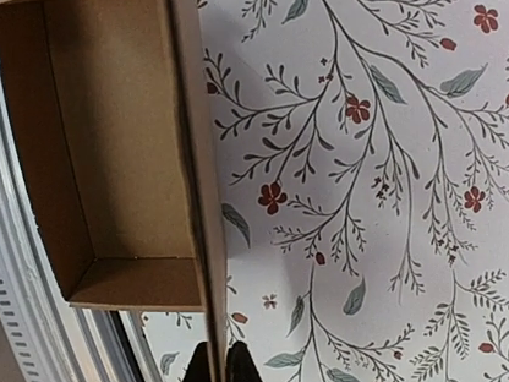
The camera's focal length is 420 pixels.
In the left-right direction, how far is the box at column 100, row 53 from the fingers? 2.5 inches to the left
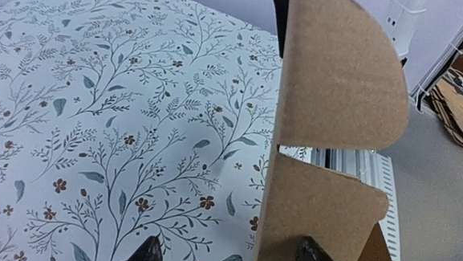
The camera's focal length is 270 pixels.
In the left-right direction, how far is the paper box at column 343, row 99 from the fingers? 1.4 inches to the right
